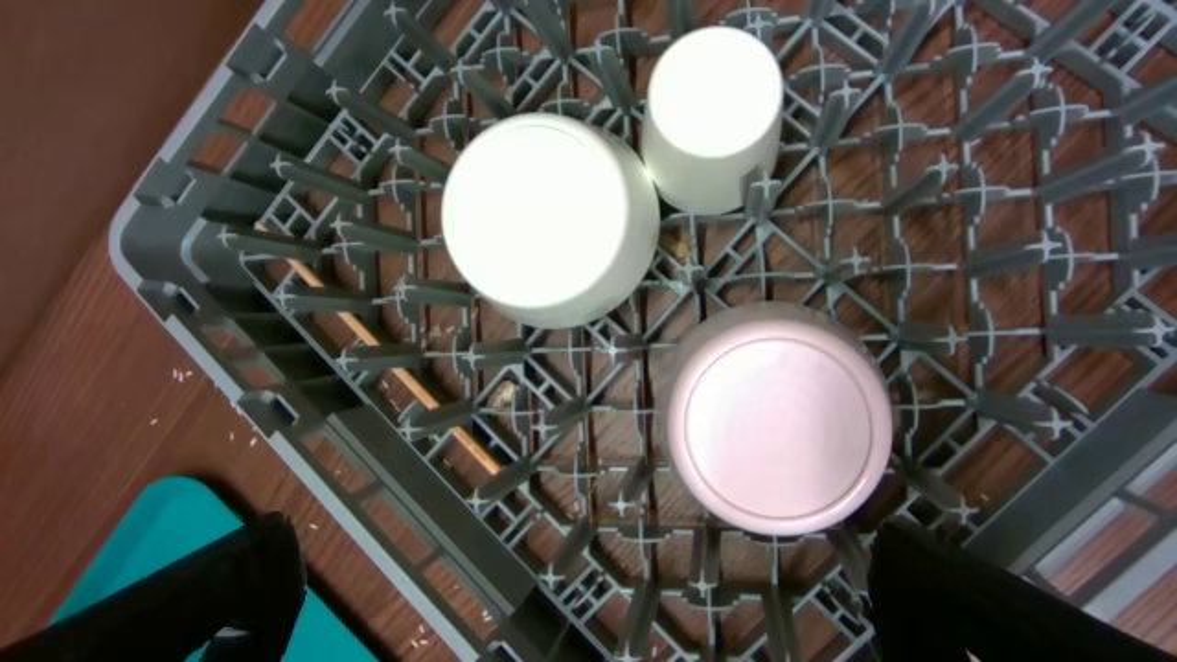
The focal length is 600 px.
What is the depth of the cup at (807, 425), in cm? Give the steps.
True size ≈ 9.9 cm
Edge pixels: (670, 395), (891, 444)
Size in the image = sqrt((891 - 670)^2 + (444 - 395)^2) = 226 px
Distance from the camera = focal length * true size / size in the image = 600 * 9.9 / 226 = 26.3 cm
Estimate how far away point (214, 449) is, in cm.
45.3
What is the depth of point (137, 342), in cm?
47.0
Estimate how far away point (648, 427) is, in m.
0.37
